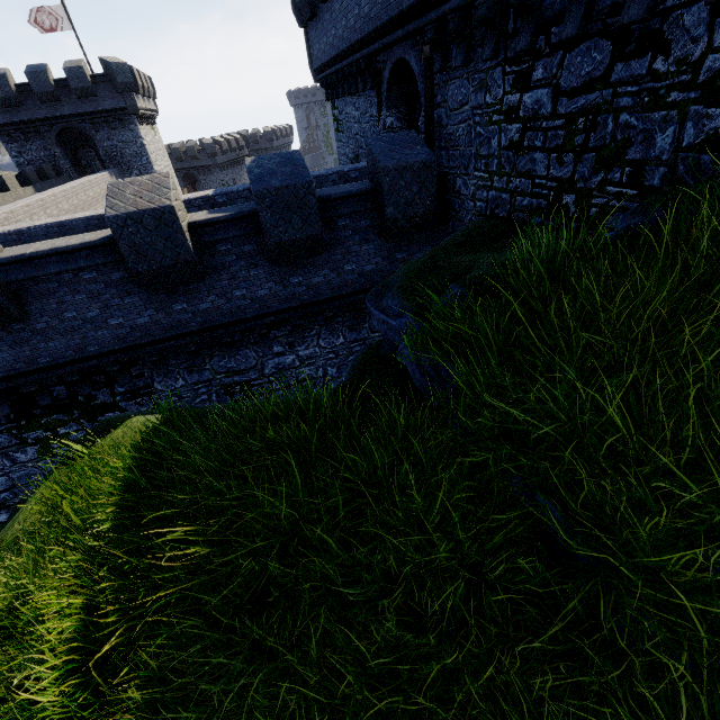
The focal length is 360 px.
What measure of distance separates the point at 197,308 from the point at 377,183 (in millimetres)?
5548

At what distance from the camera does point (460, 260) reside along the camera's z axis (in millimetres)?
5848

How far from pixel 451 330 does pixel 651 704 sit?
298 cm

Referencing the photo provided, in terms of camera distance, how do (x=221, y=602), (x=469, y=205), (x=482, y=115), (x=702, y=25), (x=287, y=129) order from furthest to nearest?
(x=287, y=129) → (x=469, y=205) → (x=482, y=115) → (x=702, y=25) → (x=221, y=602)

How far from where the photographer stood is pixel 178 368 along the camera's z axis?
34.6ft

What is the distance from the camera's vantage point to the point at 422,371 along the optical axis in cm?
434

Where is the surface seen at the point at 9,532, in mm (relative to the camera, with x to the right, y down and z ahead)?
(-5168, 2546, 5309)

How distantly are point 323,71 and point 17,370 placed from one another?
1675cm

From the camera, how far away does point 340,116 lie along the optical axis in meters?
16.9

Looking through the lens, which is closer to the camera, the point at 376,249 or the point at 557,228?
the point at 557,228

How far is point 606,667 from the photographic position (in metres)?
2.31

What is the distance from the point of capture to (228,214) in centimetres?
840

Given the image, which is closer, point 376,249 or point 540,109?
point 540,109

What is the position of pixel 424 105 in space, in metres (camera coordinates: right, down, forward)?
(1.64, -6.44, 9.10)

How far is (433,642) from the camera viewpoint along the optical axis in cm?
273

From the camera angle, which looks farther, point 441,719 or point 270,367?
point 270,367

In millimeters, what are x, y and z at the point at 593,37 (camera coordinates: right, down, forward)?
(3176, -4386, 4898)

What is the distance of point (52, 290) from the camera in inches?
320

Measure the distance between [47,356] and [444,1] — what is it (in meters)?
11.8

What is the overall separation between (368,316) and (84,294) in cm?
735

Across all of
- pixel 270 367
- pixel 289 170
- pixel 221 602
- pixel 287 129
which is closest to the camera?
pixel 221 602

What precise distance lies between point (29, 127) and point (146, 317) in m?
32.1

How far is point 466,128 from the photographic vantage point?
26.5 ft
